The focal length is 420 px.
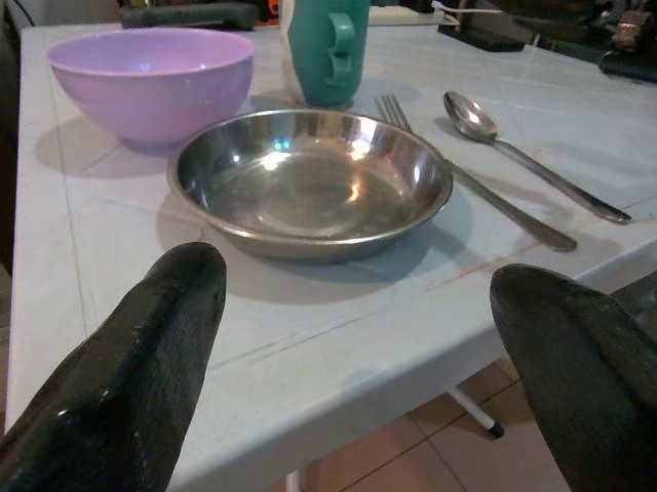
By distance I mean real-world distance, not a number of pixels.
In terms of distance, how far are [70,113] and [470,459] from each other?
0.900m

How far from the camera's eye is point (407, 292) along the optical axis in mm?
207

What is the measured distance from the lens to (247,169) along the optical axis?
27.8 cm

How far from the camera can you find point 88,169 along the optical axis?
0.937 feet

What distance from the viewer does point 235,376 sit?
16.4cm

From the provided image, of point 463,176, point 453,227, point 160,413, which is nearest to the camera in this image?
point 160,413

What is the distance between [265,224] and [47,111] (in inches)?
10.33

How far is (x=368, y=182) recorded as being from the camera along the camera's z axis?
0.903ft

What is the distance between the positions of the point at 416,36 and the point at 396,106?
14.98 inches

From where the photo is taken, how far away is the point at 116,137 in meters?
0.324

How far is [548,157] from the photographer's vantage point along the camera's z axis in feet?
1.118

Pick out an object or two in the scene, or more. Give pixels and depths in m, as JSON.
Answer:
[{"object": "spoon", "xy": [529, 163], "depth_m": 0.329}]

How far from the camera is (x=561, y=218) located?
0.879 ft

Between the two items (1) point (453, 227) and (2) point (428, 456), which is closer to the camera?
(1) point (453, 227)

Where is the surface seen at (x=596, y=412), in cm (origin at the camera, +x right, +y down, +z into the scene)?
(4.1, 2.6, 6.5)

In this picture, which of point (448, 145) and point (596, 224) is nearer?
point (596, 224)

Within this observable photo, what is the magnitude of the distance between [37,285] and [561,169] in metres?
0.351

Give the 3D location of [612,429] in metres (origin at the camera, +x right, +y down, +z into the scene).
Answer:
(0.042, 0.027, 0.062)
